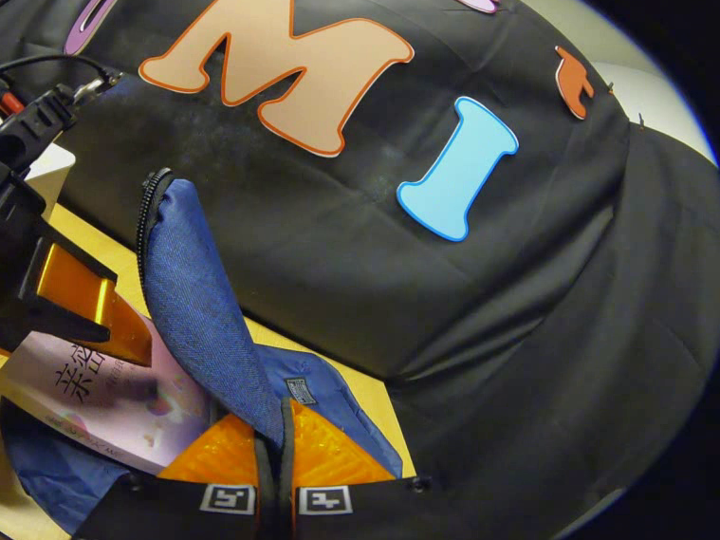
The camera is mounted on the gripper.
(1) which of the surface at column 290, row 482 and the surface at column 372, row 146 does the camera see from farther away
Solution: surface at column 372, row 146
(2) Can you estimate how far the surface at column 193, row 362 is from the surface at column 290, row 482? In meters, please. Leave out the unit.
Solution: 0.056
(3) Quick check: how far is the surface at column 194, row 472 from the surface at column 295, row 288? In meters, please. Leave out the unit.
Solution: 0.498
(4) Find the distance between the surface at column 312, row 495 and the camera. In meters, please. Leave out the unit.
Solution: 0.060
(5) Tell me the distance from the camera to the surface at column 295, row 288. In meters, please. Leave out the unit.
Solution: 0.556
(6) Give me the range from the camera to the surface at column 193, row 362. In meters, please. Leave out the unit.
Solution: 0.086
